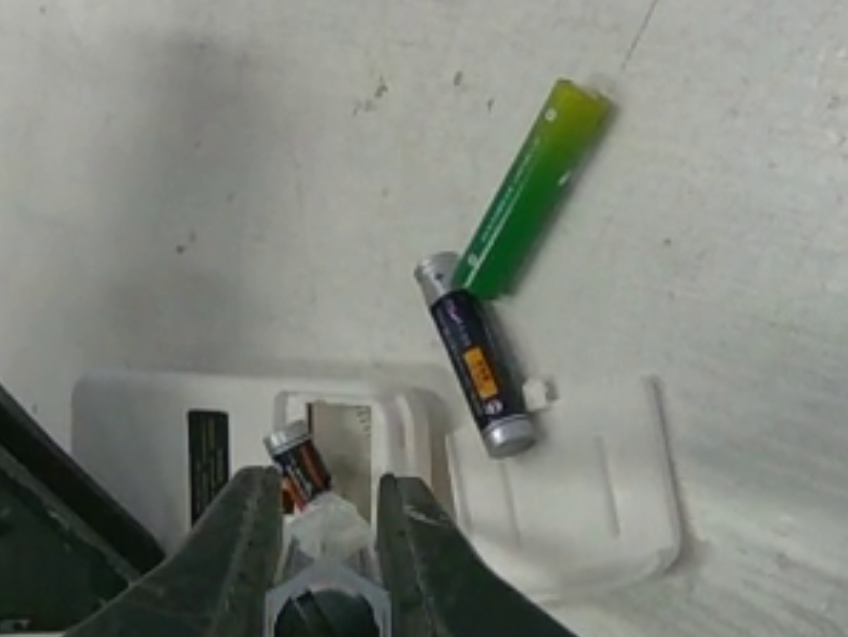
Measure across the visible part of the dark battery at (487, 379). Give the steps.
Actual size ≈ 4.3 cm
Edge pixels: (436, 255), (518, 453)
Apparent size = √((518 - 436)² + (453 - 255)²) = 214 px
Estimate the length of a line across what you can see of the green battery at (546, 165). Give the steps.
Actual size ≈ 4.3 cm
Edge pixels: (476, 296), (588, 90)
Apparent size = √((588 - 476)² + (296 - 90)²) = 234 px
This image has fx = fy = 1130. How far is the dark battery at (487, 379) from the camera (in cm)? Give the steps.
Distance from the camera = focal length · actual size / apparent size = 1130 · 4.3 / 214 = 22.7 cm
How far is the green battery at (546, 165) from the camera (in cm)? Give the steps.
Distance from the camera = focal length · actual size / apparent size = 1130 · 4.3 / 234 = 20.8 cm
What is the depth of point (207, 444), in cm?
26.3
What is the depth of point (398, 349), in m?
0.24
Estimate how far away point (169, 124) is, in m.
0.32
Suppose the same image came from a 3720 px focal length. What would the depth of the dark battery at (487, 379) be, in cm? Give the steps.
Distance from the camera = focal length · actual size / apparent size = 3720 · 4.3 / 214 = 74.7 cm
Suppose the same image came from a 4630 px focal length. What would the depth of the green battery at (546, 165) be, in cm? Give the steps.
Distance from the camera = focal length · actual size / apparent size = 4630 · 4.3 / 234 = 85.1 cm
